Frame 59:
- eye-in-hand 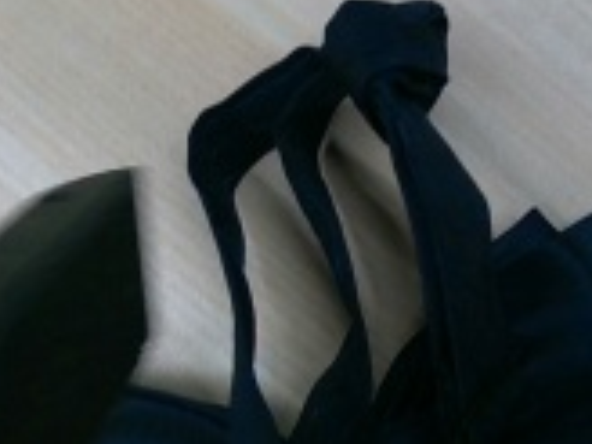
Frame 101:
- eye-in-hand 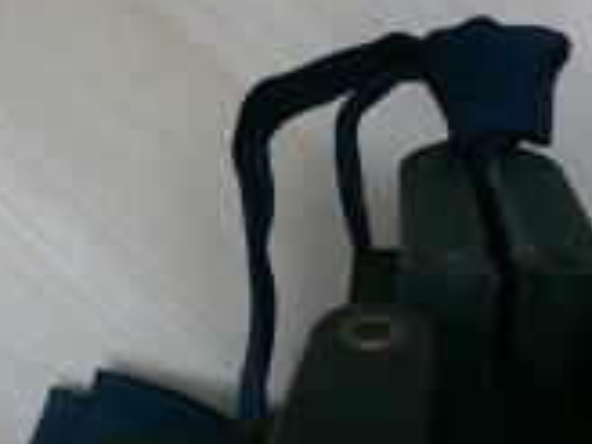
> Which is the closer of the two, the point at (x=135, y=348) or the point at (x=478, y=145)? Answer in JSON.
{"estimate": "point at (x=478, y=145)"}
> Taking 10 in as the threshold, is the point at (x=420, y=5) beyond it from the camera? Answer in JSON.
{"estimate": false}
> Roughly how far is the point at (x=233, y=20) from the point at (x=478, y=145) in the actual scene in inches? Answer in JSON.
{"estimate_in": 2.9}
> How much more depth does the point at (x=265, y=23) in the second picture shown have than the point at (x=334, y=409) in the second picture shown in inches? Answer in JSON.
{"estimate_in": 3.9}
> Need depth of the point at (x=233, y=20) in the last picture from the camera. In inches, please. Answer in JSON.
{"estimate_in": 6.4}
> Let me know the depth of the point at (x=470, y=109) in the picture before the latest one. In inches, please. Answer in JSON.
{"estimate_in": 5.7}
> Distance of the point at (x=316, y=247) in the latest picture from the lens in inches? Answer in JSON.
{"estimate_in": 6.2}
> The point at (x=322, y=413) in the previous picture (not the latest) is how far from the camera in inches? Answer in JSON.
{"estimate_in": 5.2}
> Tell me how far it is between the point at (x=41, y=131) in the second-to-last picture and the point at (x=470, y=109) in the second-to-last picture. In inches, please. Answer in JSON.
{"estimate_in": 3.2}
